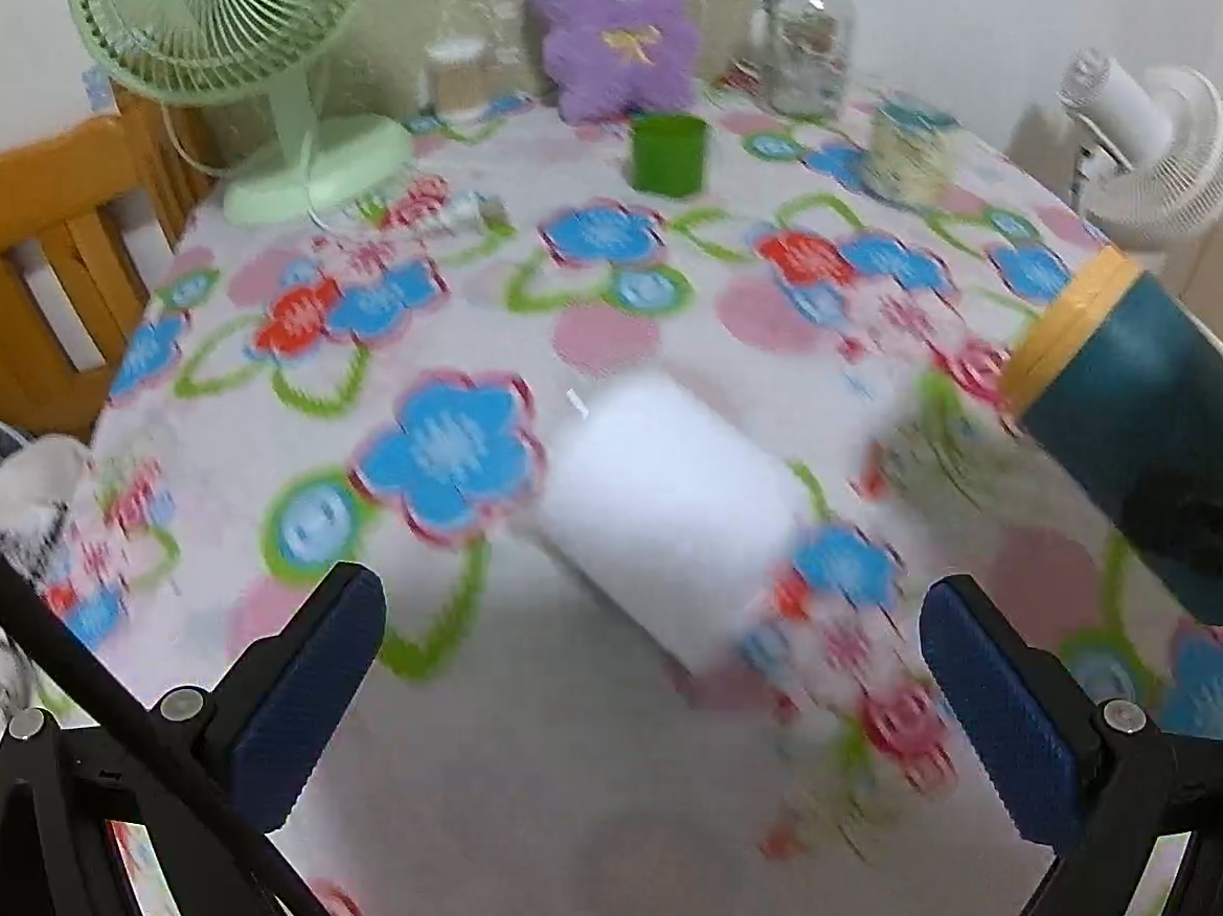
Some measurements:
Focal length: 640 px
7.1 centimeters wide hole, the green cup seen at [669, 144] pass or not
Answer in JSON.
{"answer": true}
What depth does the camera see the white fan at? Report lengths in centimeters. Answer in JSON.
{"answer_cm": 58.2}
